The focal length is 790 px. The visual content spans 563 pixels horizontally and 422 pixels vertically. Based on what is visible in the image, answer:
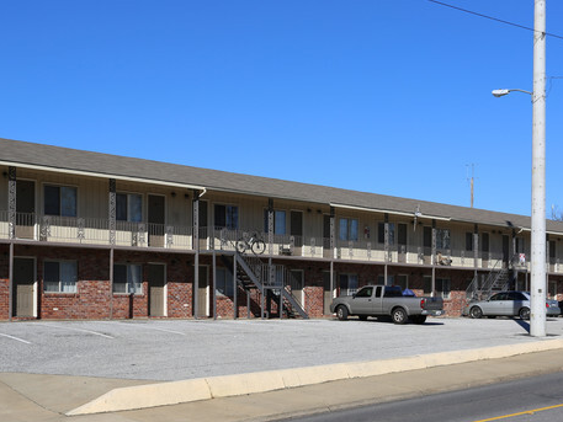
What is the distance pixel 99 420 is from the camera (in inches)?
504

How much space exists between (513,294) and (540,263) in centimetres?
1544

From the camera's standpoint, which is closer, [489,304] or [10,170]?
[10,170]

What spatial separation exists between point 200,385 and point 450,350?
9.45 metres

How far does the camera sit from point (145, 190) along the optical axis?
32469 mm

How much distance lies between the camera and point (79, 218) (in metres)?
30.0

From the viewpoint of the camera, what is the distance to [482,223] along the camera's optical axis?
153 ft

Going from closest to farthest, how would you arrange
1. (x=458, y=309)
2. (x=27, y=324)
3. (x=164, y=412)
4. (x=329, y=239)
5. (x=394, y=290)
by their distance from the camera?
1. (x=164, y=412)
2. (x=27, y=324)
3. (x=394, y=290)
4. (x=329, y=239)
5. (x=458, y=309)

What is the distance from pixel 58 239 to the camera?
29.3 metres

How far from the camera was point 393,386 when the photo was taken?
1627 cm

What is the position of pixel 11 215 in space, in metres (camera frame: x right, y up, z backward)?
(-9.40, -0.17, -27.24)

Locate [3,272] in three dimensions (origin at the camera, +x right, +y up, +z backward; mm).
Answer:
(-9951, -2201, -27911)

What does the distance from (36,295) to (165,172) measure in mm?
8399

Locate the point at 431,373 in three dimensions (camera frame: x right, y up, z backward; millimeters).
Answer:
(3472, -3760, -18282)

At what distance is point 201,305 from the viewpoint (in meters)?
34.2

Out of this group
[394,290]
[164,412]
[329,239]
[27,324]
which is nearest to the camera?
[164,412]

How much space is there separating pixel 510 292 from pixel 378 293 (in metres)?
10.9

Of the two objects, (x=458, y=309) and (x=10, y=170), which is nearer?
(x=10, y=170)

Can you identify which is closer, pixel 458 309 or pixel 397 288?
pixel 397 288

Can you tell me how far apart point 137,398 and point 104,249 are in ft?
55.6

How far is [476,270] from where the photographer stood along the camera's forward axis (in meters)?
46.8

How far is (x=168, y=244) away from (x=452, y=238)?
21.5m

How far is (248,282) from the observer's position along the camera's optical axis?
1371 inches
